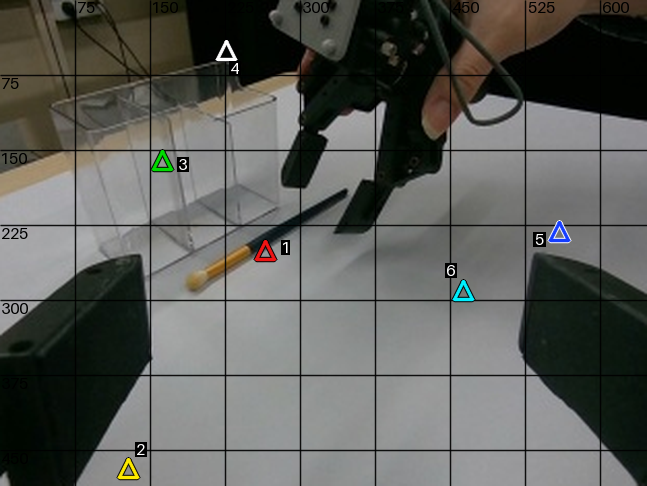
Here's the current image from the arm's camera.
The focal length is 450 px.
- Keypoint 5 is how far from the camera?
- 34 centimetres
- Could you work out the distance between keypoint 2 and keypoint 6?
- 21 centimetres
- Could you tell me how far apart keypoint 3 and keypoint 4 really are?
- 135 centimetres
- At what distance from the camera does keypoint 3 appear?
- 25 centimetres
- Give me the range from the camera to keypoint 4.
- 144 centimetres
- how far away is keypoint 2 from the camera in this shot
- 18 centimetres
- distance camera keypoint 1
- 31 centimetres
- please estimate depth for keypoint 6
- 28 centimetres
